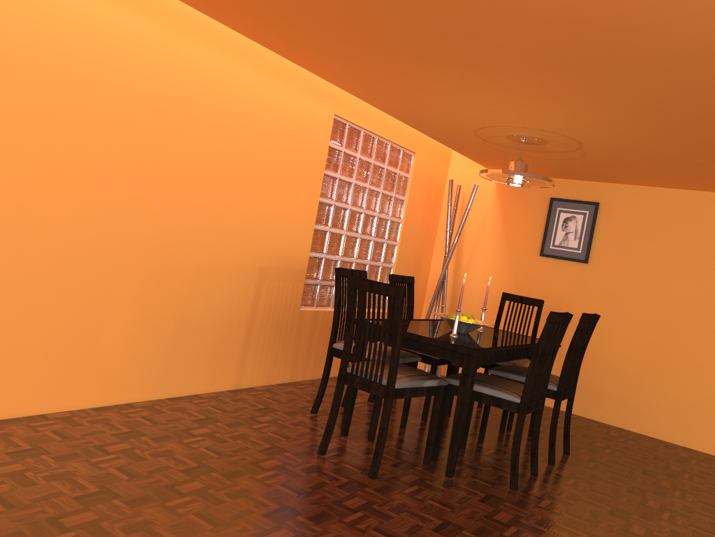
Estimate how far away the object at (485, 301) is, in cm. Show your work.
Edges: (489, 276), (486, 326)
Physical size ≈ 28.4 cm
Size in pixels = √((489 - 486)² + (326 - 276)²) = 50 px
Focal length ≈ 620 px
Distance = focal length · physical size / size in pixels = 620 · 28.4 / 50 = 352.2 cm
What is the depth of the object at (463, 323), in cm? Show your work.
Edges: (435, 314), (493, 325)
Physical size ≈ 31.7 cm
Size in pixels = √((493 - 435)² + (325 - 314)²) = 59 px
Distance = focal length · physical size / size in pixels = 620 · 31.7 / 59 = 333.1 cm
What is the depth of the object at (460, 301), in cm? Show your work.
Edges: (464, 273), (454, 337)
Physical size ≈ 32.1 cm
Size in pixels = √((464 - 454)² + (337 - 273)²) = 65 px
Distance = focal length · physical size / size in pixels = 620 · 32.1 / 65 = 306.2 cm
